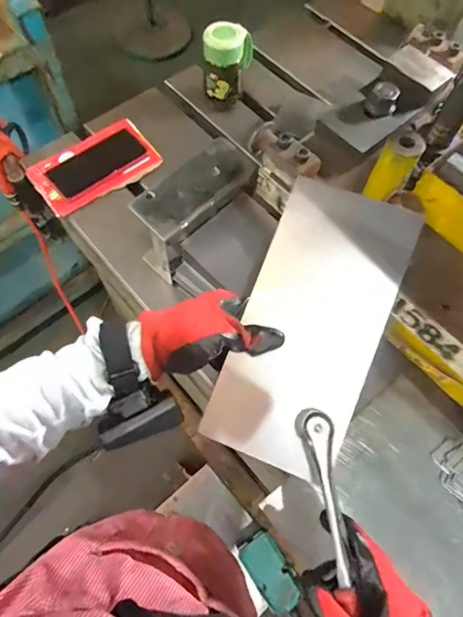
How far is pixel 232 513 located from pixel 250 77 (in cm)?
113.7

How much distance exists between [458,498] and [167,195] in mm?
518

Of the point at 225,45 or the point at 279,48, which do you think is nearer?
the point at 225,45

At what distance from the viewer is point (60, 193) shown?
688mm

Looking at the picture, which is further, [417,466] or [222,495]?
[222,495]

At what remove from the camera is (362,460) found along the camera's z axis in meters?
0.540

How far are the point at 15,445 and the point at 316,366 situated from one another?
9.89 inches

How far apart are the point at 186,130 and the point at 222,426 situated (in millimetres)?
624

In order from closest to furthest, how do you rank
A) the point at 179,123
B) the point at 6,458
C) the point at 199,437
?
the point at 6,458
the point at 179,123
the point at 199,437

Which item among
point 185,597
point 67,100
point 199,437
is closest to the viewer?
point 185,597

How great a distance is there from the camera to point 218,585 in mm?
574

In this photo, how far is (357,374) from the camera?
368 millimetres

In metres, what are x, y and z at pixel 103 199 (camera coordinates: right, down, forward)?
(-0.220, -0.187, 0.723)

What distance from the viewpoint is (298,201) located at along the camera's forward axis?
0.387 m

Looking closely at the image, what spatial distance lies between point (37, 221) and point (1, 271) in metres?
0.653

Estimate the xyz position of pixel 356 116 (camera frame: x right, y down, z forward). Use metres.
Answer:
(0.171, -0.263, 0.577)

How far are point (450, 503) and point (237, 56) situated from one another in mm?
731

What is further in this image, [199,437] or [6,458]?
[199,437]

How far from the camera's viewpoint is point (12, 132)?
0.867m

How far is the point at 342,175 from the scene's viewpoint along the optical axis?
0.551 m

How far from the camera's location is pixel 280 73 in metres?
0.769

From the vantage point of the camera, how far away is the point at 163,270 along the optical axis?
0.629m

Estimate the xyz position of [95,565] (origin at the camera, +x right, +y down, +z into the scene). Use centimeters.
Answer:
(-13.7, 26.0, 42.5)
